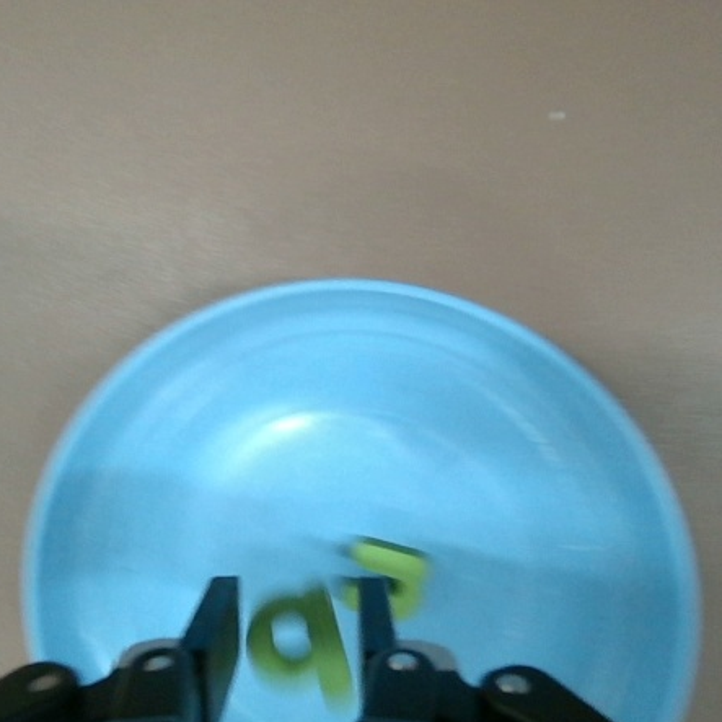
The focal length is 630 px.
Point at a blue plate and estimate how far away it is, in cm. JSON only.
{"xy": [315, 432], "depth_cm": 20.4}
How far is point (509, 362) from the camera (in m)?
0.184
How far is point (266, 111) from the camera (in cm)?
20.3
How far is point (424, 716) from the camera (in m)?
0.098
